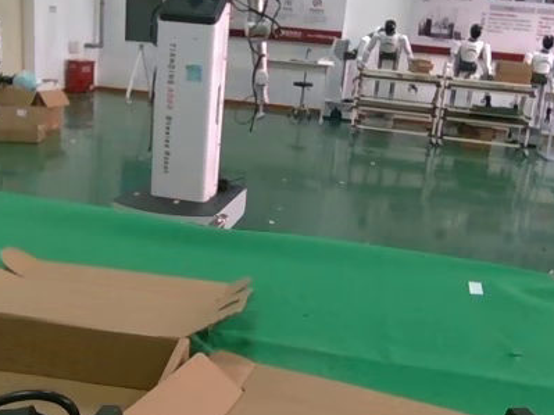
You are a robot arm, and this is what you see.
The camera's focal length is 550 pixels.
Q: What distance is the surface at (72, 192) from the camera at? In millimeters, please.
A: 3582
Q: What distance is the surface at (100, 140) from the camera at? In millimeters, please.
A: 4951
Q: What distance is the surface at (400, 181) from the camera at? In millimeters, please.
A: 4364
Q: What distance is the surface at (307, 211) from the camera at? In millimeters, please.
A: 3508
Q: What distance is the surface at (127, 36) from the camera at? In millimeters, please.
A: 6641
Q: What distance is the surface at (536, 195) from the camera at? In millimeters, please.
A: 4261
